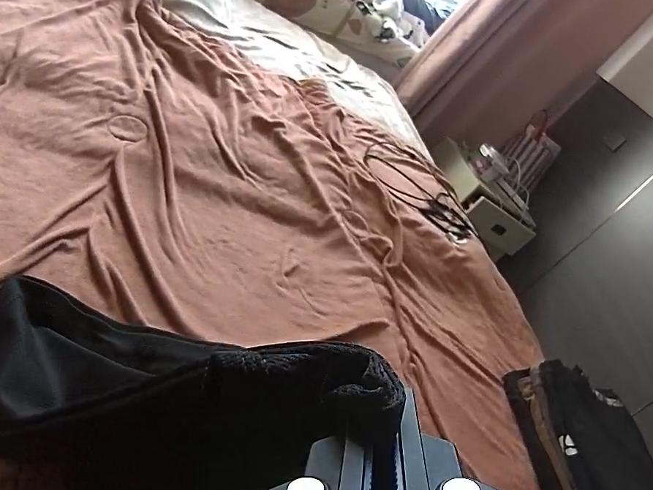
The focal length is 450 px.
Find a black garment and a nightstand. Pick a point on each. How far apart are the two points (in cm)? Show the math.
Black garment: pixel (620, 483), depth ~ 54.2 cm
Nightstand: pixel (490, 206), depth ~ 162.4 cm
Gap in the image plane ~ 57.9 cm
Depth gap = 162.4 - 54.2 = 108.2 cm
Straight-line distance = sqrt(gap in the image plane**2 + depth gap**2) = sqrt(57.9**2 + 108.2**2) = 122.7 cm
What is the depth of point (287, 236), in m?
0.59
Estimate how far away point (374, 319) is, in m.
0.59
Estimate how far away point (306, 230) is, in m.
0.63
